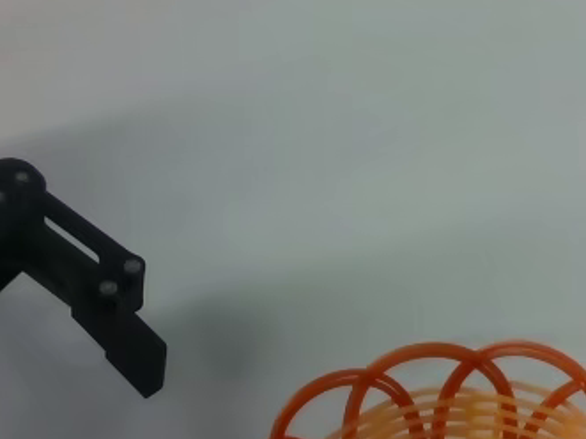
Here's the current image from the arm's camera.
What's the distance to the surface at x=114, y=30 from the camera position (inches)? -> 20.4
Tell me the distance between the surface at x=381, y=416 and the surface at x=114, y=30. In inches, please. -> 11.8
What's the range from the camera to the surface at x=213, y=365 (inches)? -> 13.5
